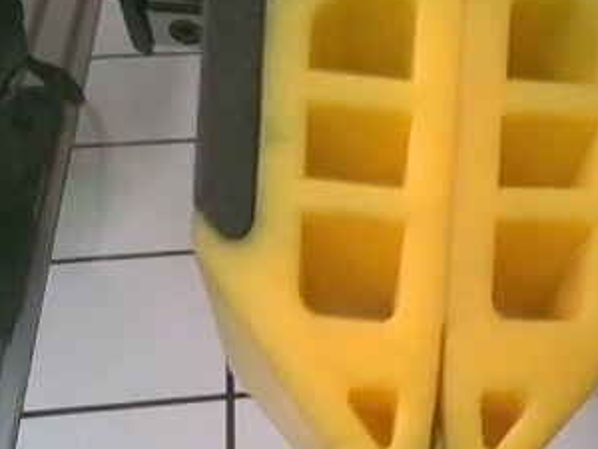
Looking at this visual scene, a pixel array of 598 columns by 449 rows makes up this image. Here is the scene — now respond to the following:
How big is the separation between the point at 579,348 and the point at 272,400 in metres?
0.033

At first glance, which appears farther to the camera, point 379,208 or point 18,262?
point 18,262

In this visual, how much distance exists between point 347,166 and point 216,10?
2.0 centimetres

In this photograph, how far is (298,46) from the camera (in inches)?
3.19

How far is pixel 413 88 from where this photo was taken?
80 millimetres

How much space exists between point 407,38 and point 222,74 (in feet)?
0.065

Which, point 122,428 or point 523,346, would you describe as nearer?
point 523,346

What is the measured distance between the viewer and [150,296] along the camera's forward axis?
43.5 centimetres

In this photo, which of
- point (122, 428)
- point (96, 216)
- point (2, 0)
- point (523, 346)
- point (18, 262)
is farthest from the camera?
point (96, 216)

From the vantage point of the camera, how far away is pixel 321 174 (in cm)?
8.5

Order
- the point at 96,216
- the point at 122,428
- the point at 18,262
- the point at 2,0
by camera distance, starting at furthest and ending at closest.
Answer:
1. the point at 96,216
2. the point at 18,262
3. the point at 2,0
4. the point at 122,428

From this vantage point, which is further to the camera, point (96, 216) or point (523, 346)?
point (96, 216)

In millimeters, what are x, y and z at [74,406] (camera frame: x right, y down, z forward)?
(-107, 87, 387)

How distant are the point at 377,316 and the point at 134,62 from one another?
535 millimetres

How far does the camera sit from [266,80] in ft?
0.264

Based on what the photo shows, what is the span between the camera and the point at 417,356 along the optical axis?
0.076 meters

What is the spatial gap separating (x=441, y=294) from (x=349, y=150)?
1.8 cm

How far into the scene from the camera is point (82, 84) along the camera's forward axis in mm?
577

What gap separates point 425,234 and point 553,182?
0.018m

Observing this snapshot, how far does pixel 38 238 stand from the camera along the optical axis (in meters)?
0.472

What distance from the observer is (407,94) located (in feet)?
0.261

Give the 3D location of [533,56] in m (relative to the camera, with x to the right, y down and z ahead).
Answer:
(0.026, -0.018, 0.087)

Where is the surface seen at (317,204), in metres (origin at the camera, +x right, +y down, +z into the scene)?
(0.002, -0.002, 0.078)
